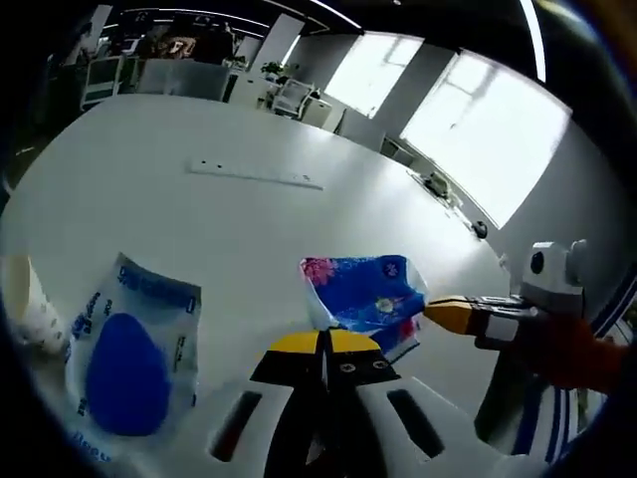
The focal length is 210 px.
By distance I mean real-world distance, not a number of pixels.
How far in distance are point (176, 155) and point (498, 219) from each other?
2.47m

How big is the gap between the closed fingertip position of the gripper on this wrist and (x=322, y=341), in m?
0.02

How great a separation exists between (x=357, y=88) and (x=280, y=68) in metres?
1.46

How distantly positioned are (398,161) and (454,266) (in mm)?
2005

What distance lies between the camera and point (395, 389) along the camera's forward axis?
55mm

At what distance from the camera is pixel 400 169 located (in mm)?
1210

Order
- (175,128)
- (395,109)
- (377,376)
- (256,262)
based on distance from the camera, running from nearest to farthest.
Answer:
(377,376) → (256,262) → (175,128) → (395,109)

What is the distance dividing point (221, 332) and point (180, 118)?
575 mm

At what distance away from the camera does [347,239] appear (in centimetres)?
36.2

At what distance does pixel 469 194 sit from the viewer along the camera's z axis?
1.91 m

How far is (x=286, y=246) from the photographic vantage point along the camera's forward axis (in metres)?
0.28

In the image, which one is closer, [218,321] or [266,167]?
[218,321]

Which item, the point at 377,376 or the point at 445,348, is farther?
the point at 445,348

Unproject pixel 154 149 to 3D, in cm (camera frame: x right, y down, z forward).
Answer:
(-32.5, -16.7, 27.7)

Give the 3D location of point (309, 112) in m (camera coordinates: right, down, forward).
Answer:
(-0.250, -1.999, 2.936)

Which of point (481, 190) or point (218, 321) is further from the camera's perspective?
point (481, 190)

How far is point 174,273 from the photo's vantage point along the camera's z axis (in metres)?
0.17

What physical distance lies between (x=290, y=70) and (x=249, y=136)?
5911 millimetres

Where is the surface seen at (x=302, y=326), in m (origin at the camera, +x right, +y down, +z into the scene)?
(-0.024, 0.093, 0.206)

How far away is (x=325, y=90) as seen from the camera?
3.68 metres

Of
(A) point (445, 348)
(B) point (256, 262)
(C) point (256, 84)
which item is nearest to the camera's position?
(B) point (256, 262)

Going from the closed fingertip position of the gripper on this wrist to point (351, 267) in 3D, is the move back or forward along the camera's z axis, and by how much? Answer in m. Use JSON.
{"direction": "forward", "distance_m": 0.042}

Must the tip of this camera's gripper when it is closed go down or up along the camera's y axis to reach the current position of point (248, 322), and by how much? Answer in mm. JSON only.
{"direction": "down", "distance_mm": 31}

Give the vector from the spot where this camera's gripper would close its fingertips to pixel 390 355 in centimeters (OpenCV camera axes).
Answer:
(5.8, 4.9, 2.8)

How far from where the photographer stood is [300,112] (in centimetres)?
288.7

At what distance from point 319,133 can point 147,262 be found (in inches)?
34.81

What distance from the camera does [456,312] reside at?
5.92 inches
